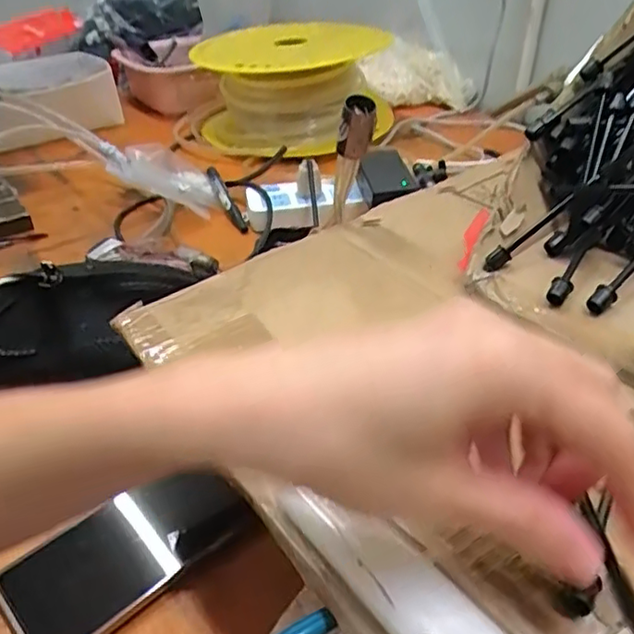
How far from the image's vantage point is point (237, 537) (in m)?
0.386

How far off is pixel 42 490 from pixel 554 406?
159 millimetres

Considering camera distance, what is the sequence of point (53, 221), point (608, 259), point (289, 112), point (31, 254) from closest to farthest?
point (608, 259) < point (31, 254) < point (53, 221) < point (289, 112)

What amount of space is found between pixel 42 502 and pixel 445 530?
139mm

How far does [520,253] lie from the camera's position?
14.26 inches

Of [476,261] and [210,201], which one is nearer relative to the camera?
[476,261]

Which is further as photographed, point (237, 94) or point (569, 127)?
point (237, 94)

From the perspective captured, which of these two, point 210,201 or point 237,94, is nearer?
point 210,201

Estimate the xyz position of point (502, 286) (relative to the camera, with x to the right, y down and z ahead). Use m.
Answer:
(0.101, -0.017, 0.340)

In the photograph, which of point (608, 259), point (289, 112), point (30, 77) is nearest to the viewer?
point (608, 259)

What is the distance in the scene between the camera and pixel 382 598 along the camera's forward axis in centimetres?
19.7

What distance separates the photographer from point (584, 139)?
14.37 inches

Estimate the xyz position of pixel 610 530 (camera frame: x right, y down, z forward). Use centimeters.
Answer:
(10.3, 7.5, 21.9)

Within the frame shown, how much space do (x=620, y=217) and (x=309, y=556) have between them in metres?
0.253

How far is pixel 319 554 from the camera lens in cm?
22.2

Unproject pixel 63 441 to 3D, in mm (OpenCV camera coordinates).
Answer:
(-79, 39, 194)

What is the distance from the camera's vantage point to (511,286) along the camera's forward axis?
338 millimetres

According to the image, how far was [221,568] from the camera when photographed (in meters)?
0.372

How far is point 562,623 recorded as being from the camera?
197 mm

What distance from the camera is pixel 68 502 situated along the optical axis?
0.209 m

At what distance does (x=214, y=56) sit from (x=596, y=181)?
2.761 ft

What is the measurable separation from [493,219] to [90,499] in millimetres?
266

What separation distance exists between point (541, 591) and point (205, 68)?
101.3cm
